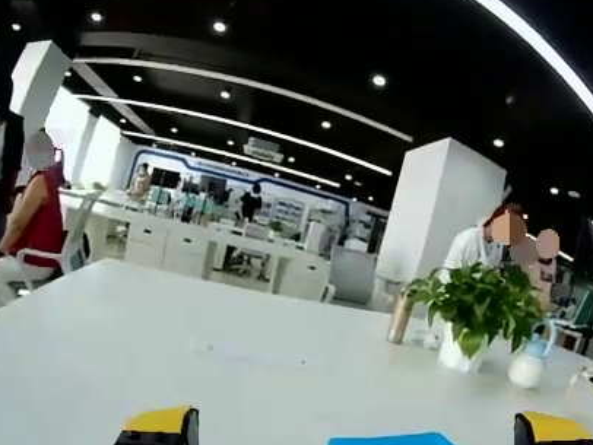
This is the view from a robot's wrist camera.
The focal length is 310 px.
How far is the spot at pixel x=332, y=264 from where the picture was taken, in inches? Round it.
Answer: approx. 108 in
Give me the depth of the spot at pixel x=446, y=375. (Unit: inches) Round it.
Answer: approx. 26 in
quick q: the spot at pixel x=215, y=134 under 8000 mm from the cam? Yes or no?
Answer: yes
